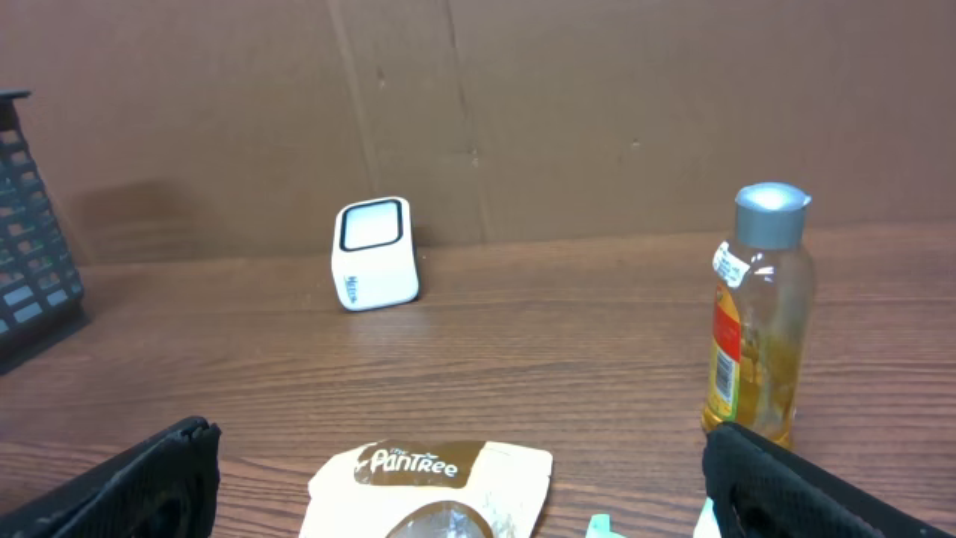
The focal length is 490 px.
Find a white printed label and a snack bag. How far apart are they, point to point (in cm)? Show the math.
White printed label: at (732, 268), depth ~ 25.0 cm
Snack bag: at (399, 487), depth ~ 27.1 cm
Offset across the image ~ 21.5 cm
Depth offset = 27.1 - 25.0 = 2.1 cm
Total distance = sqrt(offset across the image**2 + depth offset**2) = sqrt(21.5**2 + 2.1**2) = 21.6 cm
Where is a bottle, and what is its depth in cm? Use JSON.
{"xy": [762, 259], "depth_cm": 24.0}
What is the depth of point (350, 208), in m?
0.583
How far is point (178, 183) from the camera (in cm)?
73.9
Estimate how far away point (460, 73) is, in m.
0.567
